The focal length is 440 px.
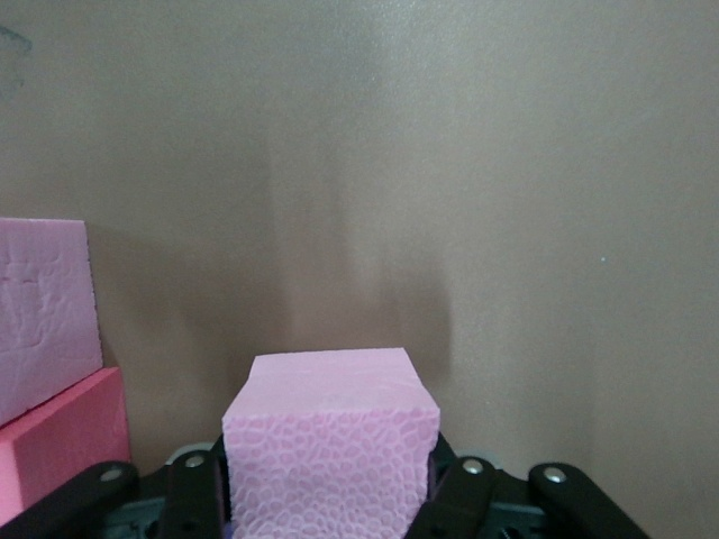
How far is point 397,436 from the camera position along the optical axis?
123 mm

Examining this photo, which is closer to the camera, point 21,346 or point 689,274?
point 21,346

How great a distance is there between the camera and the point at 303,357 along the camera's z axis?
168 millimetres

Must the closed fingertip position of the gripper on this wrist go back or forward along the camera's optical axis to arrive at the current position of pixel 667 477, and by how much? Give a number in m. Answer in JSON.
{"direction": "forward", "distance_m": 0.025}

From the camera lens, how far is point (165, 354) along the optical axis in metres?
0.176

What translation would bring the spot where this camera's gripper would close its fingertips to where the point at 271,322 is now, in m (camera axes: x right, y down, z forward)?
(-0.027, -0.043, 0.012)

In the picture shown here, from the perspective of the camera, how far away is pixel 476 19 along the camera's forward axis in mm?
165

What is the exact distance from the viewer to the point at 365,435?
0.123 meters

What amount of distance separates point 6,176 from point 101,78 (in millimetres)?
53

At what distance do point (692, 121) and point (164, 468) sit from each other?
224mm

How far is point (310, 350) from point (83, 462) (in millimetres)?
89

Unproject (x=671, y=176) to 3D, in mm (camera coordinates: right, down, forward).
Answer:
(124, -39, 174)

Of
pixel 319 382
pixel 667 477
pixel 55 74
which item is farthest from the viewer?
pixel 667 477

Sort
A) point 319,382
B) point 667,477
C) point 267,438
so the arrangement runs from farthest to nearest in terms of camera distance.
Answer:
1. point 667,477
2. point 319,382
3. point 267,438

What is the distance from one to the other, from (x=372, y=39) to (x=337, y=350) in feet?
0.399

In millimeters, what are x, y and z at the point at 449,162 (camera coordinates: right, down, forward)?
(34, -44, 171)

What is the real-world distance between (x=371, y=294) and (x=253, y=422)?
0.074 meters

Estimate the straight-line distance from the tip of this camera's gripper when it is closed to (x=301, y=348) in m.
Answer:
0.038

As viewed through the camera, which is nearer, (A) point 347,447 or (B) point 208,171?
(A) point 347,447

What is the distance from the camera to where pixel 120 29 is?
6.35 inches

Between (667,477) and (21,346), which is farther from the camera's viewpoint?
(667,477)

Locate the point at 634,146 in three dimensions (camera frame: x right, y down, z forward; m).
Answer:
(0.108, -0.051, 0.172)

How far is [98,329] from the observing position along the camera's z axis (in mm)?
174

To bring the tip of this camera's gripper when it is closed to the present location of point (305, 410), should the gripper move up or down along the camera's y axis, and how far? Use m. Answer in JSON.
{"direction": "up", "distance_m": 0.025}

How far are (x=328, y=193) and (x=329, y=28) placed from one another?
0.062m

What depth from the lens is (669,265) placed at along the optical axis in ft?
0.585

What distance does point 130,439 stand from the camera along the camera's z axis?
7.09 inches
